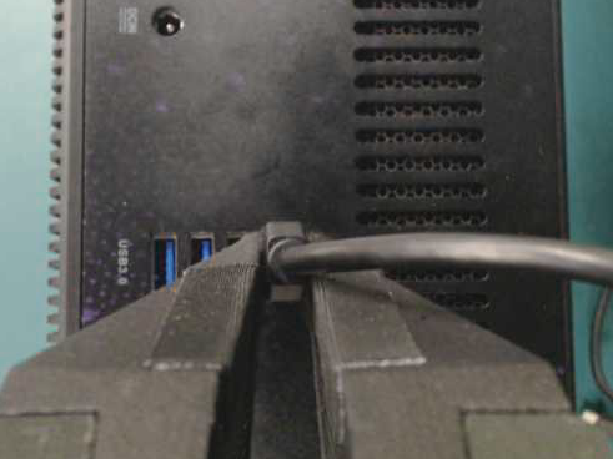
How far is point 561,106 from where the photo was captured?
0.19 meters

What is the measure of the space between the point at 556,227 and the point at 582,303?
7.97 inches

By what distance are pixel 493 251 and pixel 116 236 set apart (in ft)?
0.31

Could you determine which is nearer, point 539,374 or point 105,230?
point 539,374

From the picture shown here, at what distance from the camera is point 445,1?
18.9cm

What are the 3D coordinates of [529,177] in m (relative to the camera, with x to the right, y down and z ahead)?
(0.050, -0.012, 0.184)

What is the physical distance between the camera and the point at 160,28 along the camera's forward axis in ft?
0.59

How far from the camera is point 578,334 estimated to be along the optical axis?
368 millimetres

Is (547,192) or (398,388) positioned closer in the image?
(398,388)

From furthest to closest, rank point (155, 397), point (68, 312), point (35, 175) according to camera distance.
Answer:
point (35, 175) → point (68, 312) → point (155, 397)

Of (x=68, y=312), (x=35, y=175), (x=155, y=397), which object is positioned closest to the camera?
(x=155, y=397)

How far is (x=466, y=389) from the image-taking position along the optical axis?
0.09 m

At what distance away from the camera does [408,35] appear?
0.608ft

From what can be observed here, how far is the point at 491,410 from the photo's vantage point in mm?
82

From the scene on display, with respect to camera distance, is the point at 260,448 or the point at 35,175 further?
the point at 35,175

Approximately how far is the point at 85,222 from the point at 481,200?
8.7 centimetres

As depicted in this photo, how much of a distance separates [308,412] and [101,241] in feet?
0.19

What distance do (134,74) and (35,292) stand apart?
197 millimetres

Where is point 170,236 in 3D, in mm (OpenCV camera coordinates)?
(-30, 2, 177)

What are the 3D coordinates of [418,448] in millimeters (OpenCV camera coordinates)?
(11, 21, 77)

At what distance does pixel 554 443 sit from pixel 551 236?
0.369 feet

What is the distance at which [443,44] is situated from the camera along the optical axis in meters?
0.18

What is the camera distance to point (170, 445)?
7.7 centimetres
